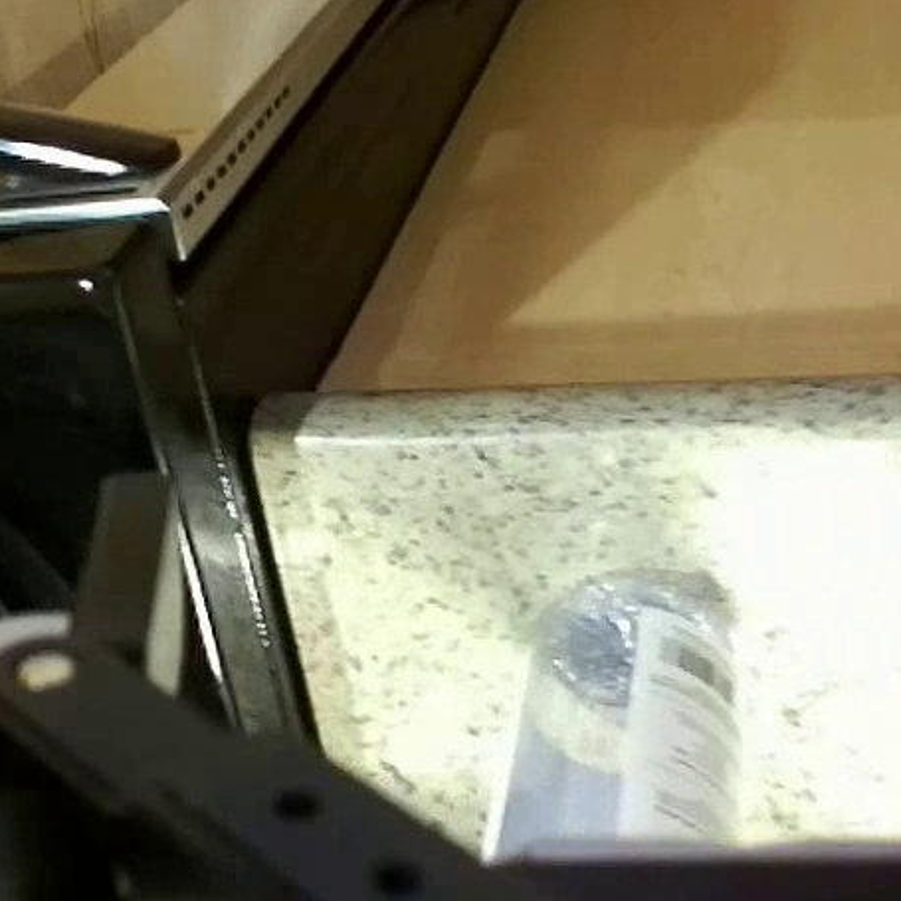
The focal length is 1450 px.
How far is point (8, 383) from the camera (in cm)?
50.4
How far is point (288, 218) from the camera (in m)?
0.61
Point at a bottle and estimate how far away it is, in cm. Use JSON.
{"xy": [628, 707], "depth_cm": 46.5}
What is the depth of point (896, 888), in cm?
9.3
